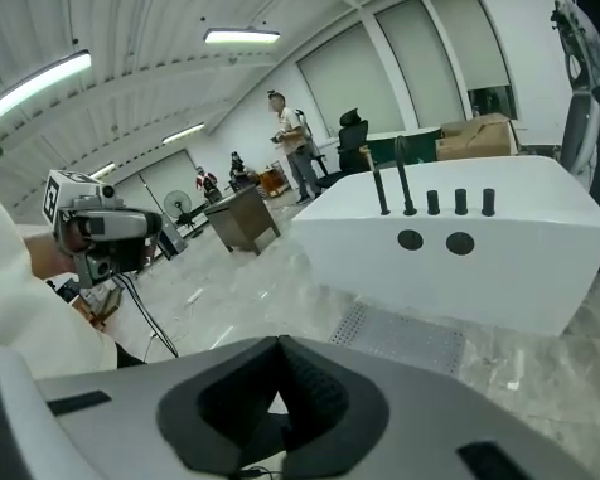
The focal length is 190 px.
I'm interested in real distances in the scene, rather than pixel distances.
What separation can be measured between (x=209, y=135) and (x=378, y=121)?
4.926 m

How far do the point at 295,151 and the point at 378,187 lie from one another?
7.315ft

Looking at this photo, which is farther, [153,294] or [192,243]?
[192,243]

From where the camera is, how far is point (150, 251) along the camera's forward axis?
19.8 cm

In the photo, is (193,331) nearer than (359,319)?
No

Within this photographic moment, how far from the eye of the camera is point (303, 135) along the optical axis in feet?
8.182

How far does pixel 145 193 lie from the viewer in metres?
4.281

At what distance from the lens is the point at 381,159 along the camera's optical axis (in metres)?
2.780

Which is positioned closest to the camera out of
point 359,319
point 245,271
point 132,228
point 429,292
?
point 132,228

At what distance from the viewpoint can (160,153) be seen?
14.334 ft

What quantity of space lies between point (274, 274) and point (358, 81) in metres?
3.523

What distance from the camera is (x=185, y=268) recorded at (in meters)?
2.867

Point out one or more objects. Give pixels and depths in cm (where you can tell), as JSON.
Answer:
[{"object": "bathtub", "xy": [463, 245]}, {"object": "mat", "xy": [401, 337], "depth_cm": 85.4}]

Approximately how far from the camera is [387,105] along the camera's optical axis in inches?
109.48

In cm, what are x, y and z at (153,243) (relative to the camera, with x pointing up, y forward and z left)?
(-0.4, 19.6, 18.1)

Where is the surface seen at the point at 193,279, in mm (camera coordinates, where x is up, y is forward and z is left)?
(-554, 2395, 1490)

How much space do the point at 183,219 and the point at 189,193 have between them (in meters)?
0.842

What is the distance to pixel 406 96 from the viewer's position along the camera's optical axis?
249.1 centimetres
